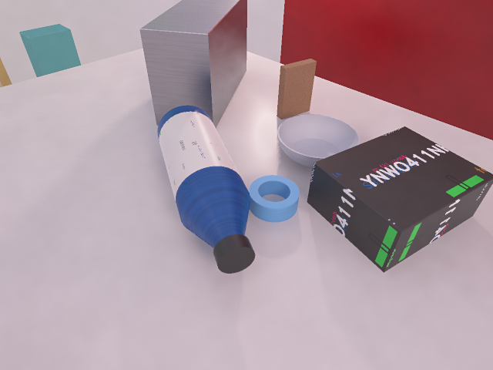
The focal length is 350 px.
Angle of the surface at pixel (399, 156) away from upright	90 deg
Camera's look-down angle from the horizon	40 deg
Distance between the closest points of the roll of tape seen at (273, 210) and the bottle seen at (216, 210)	9 millimetres
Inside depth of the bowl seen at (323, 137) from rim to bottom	25 millimetres
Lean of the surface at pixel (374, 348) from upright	90 deg
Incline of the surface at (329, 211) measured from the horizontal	90 deg
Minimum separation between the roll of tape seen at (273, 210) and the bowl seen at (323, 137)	35 millimetres
